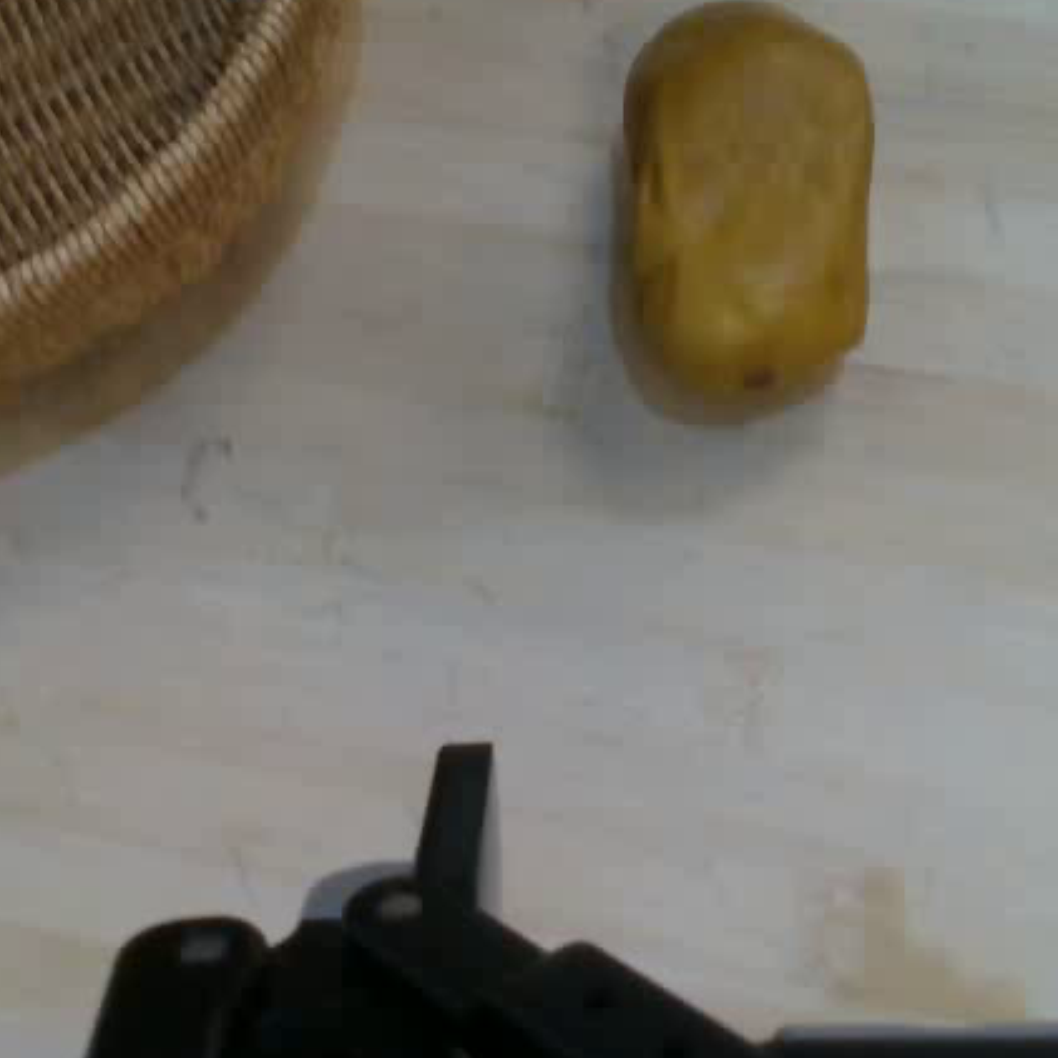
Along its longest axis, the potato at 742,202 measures 3.6 inches.
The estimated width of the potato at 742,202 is 2.1 inches.
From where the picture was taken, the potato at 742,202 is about 13.0 inches away.
